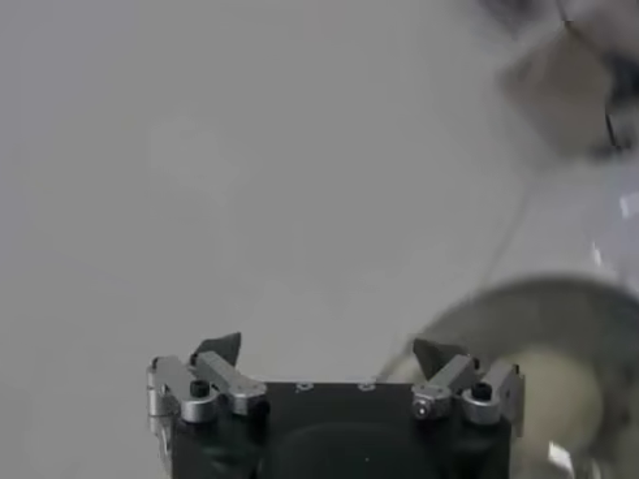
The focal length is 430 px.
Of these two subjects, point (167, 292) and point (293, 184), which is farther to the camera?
point (293, 184)

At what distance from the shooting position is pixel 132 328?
55.1 centimetres

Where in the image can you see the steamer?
(616, 306)

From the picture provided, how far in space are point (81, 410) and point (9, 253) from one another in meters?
0.214

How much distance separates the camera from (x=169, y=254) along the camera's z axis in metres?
0.580

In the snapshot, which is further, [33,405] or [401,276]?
[401,276]

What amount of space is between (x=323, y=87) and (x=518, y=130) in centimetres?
42.6

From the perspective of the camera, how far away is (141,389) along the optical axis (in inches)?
21.39

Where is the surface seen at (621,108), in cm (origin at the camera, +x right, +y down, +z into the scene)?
(59.6, -25.8, 85.8)

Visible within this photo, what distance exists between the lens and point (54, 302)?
0.526 m

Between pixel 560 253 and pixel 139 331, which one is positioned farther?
pixel 560 253

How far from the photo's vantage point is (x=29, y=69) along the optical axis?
0.534 meters

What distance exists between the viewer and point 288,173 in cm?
65.8

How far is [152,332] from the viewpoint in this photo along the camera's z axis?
0.557m

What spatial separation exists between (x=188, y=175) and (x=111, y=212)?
11.4 centimetres

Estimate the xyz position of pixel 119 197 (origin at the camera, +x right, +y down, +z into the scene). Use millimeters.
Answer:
(-269, -57, 564)

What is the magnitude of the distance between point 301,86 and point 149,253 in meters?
0.350

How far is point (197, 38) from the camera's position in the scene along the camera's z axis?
619 mm
